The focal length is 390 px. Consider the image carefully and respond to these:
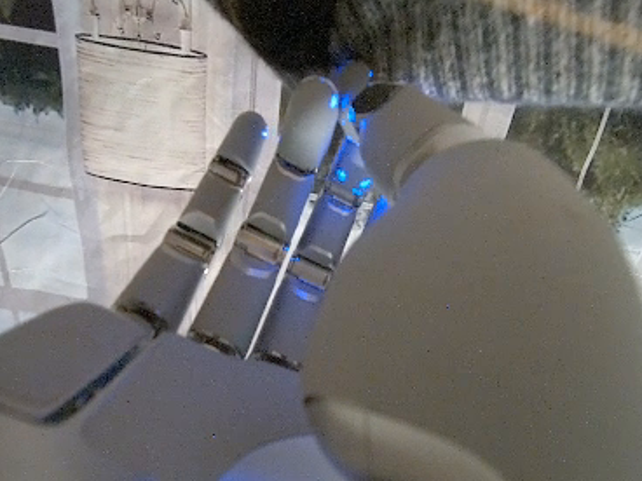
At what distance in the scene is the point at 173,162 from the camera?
360 mm

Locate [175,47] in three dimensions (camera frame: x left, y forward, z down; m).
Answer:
(0.121, 0.328, -0.146)

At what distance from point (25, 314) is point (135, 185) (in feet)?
0.699

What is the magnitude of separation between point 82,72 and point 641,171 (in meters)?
0.486

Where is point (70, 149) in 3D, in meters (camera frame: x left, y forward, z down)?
(0.235, 0.361, -0.078)

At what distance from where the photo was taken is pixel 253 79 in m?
0.333

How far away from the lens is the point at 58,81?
0.342 meters

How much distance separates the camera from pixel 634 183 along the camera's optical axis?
35.0cm

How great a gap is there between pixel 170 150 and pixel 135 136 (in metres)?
0.033

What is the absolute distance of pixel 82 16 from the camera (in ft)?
1.061

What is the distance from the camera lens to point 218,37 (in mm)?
324

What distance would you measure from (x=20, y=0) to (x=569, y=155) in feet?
1.554

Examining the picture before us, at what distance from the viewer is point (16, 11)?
0.326m

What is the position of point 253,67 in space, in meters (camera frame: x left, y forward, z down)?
(0.056, 0.330, -0.132)

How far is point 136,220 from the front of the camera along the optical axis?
382 millimetres

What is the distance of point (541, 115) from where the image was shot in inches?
13.21

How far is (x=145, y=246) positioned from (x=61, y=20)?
0.622 ft

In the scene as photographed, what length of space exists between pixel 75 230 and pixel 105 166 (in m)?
0.077
